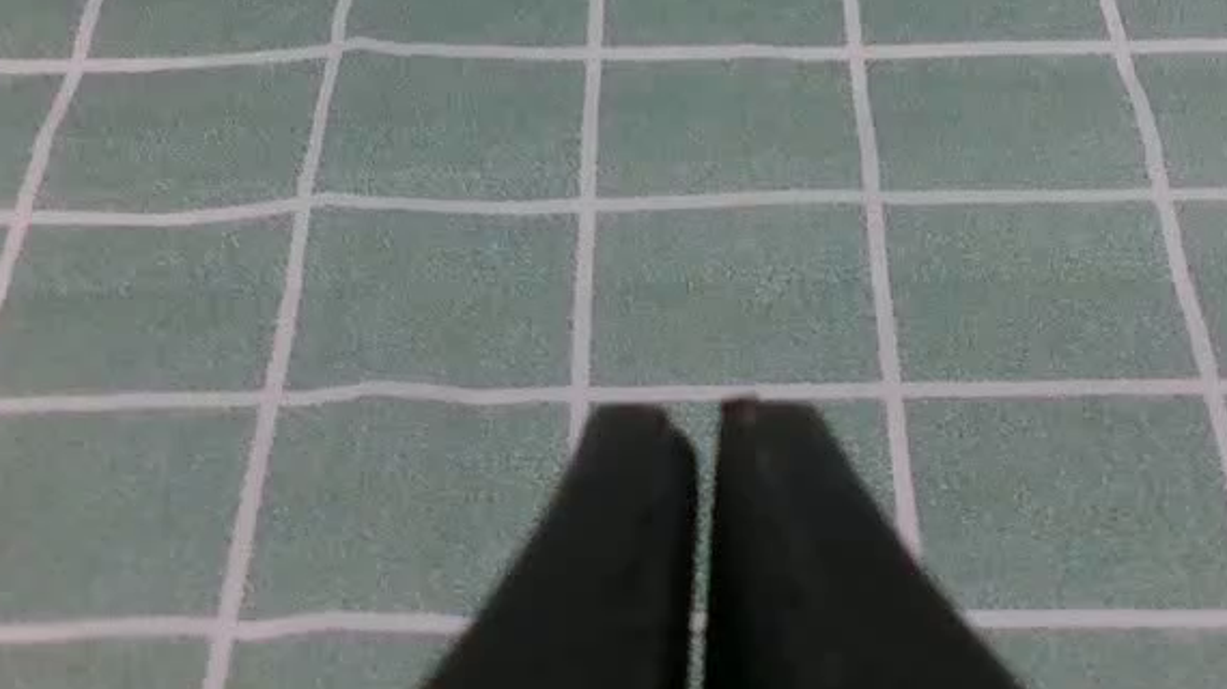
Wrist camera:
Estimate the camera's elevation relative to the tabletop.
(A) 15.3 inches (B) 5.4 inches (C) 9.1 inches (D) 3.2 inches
(C)
